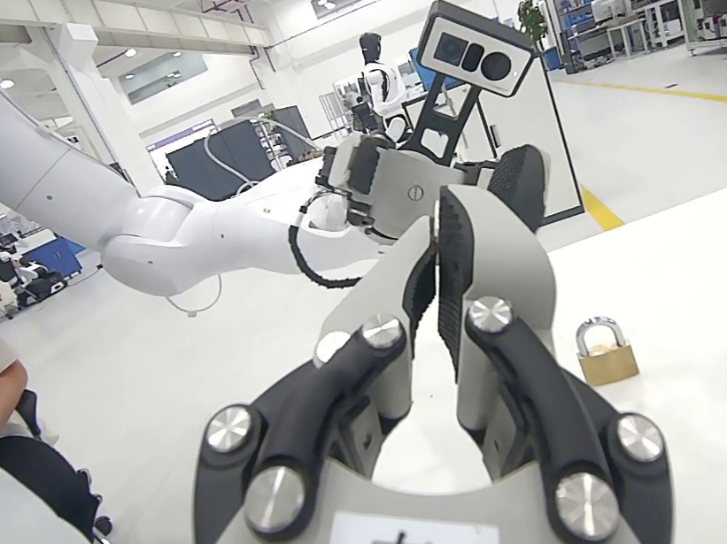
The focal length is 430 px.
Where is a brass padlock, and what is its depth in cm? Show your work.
Pixel: (604, 363)
Edges: (579, 358), (627, 342)
Size in pixels = √((627 - 579)² + (358 - 342)²) = 51 px
Actual size ≈ 4.0 cm
Distance = focal length × actual size / size in pixels = 430 × 4.0 / 51 = 33.7 cm
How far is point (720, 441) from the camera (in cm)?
27.3
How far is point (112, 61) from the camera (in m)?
5.625
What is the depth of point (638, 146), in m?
3.046
